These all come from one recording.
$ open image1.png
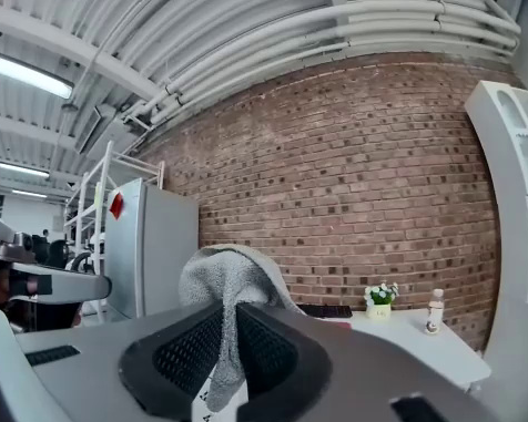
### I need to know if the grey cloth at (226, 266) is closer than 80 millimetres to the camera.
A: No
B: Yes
A: No

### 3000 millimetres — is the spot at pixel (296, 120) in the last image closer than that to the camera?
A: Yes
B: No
A: Yes

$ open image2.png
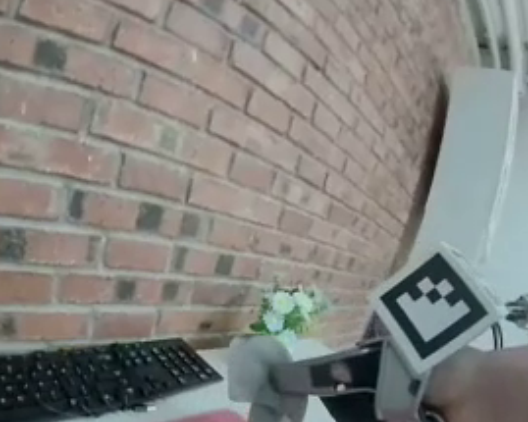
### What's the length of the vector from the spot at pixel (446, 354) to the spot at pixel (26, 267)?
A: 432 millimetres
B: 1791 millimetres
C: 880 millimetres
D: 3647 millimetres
A: 432 millimetres

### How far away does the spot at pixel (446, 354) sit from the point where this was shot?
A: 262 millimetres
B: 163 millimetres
B: 163 millimetres

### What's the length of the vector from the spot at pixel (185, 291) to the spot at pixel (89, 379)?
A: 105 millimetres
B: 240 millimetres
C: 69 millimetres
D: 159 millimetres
B: 240 millimetres

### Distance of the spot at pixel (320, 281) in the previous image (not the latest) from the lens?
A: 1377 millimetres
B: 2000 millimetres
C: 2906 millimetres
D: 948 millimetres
D: 948 millimetres

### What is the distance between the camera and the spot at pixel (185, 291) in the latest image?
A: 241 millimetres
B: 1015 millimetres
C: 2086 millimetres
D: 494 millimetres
D: 494 millimetres

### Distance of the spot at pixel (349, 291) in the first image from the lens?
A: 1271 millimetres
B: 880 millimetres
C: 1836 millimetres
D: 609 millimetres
B: 880 millimetres

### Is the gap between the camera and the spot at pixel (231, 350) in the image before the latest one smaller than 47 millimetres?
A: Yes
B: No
B: No

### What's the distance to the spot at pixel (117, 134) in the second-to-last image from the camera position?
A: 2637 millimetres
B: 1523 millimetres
B: 1523 millimetres

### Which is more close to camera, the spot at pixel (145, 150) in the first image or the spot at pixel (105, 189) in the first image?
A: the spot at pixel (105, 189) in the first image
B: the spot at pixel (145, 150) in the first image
A: the spot at pixel (105, 189) in the first image

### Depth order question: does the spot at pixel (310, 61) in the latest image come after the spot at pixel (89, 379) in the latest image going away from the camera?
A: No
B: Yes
B: Yes

